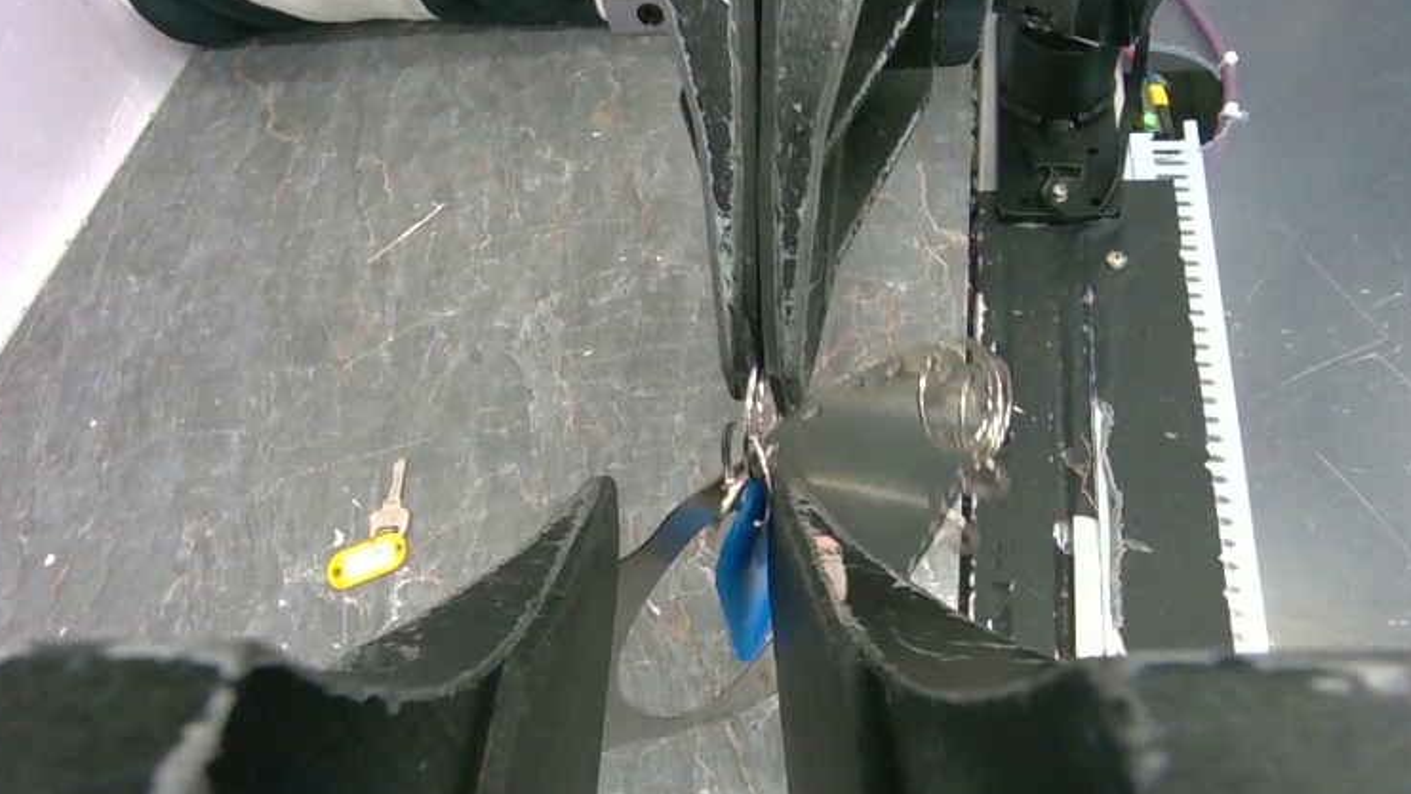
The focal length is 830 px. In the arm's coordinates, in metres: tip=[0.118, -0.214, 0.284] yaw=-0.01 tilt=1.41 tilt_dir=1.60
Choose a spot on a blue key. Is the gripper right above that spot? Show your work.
Blue key: pixel (739, 566)
Where the gripper would land: (822, 718)
Offset right in the image: about 0.008 m (as if seen from straight overhead; perspective puts the point's pixel left of the landing spot)
Offset up in the image: about -0.014 m (as if seen from straight overhead; perspective puts the point's pixel above the landing spot)
Image right, in the arm's axes = (cos(yaw), sin(yaw)) = (cos(-0.01), sin(-0.01)) = (1.000, -0.010)
Image up, in the arm's axes = (-sin(yaw), cos(yaw)) = (0.010, 1.000)
Move = offset right * image right + offset up * image up = 0.008 * (1.000, -0.010) + (-0.014) * (0.010, 1.000) = (0.008, -0.014) m
Target = tip + move = (0.118, -0.214) + (0.008, -0.014) = (0.126, -0.228) m
Distance to move = sqrt(0.008^2 + (-0.014)^2) = 0.016 m
Lined up (within 0.02 m)? 0.016 < 0.02, so yes
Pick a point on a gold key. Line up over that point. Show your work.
Gold key: pixel (376, 556)
Where the gripper would land: (822, 718)
Offset right in the image: about -0.244 m
Offset up in the image: about 0.094 m
Image right, in the arm's axes = (cos(yaw), sin(yaw)) = (cos(-0.01), sin(-0.01)) = (1.000, -0.010)
Image up, in the arm's axes = (-sin(yaw), cos(yaw)) = (0.010, 1.000)
Move = offset right * image right + offset up * image up = -0.244 * (1.000, -0.010) + 0.094 * (0.010, 1.000) = (-0.243, 0.096) m
Target = tip + move = (0.118, -0.214) + (-0.243, 0.096) = (-0.125, -0.118) m
Distance to move = sqrt((-0.243)^2 + 0.096^2) = 0.261 m
Lined up already (within 0.02 m)? 0.261 >= 0.02, so no
